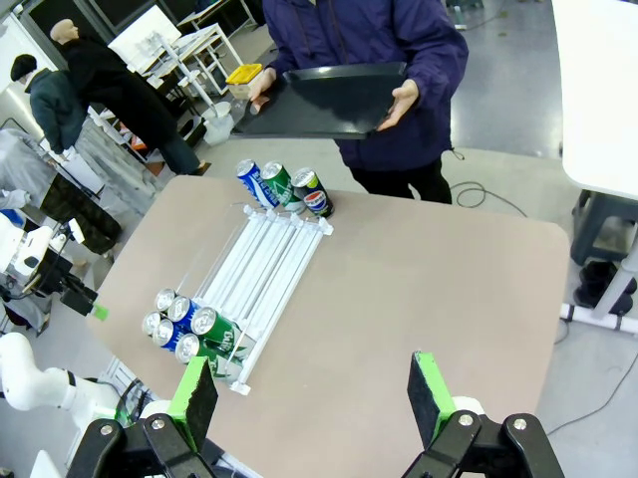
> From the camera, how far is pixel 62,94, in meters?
1.532 m
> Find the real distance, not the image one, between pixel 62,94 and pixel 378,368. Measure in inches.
82.7 in
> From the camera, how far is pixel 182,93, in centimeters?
324.1 cm
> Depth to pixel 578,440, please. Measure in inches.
38.7 in
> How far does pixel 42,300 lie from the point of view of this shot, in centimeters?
314.5 cm
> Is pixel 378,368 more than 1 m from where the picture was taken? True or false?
false
